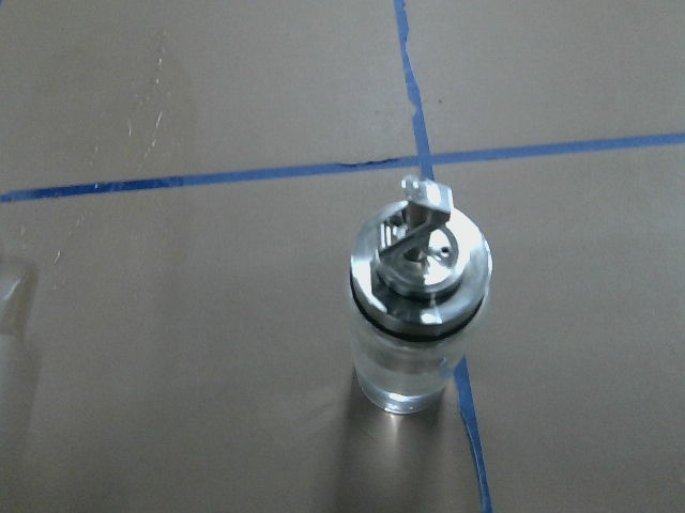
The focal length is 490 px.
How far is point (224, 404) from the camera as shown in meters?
0.32

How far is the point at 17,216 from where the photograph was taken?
0.39 metres

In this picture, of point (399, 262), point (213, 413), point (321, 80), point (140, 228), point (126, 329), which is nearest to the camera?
point (399, 262)

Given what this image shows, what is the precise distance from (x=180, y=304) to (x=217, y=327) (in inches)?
1.33

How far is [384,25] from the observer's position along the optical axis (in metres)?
0.46

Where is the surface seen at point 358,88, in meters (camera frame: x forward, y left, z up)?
(0.431, -0.012, 0.146)

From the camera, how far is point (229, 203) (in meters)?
0.39

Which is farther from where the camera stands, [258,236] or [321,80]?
[321,80]

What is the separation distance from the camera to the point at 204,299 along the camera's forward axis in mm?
354

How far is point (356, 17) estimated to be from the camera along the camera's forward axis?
46.7cm

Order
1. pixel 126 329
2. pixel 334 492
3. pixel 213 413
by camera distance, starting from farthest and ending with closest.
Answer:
pixel 126 329 → pixel 213 413 → pixel 334 492

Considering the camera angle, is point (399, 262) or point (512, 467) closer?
point (399, 262)

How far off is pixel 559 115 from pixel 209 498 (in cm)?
38.8

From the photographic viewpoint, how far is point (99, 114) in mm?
429

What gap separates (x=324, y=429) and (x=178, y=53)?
0.36 metres

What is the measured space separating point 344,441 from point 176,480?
0.11m

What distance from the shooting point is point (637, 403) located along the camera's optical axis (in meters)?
0.32

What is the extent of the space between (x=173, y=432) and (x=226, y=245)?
0.13 metres

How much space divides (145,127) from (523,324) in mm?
342

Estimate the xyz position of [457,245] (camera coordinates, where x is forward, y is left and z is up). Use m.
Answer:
(0.176, -0.040, 0.003)

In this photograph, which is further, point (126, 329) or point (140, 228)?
point (140, 228)

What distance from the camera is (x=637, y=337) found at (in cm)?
33.3

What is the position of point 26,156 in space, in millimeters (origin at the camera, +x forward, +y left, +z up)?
(413, 266, 82)
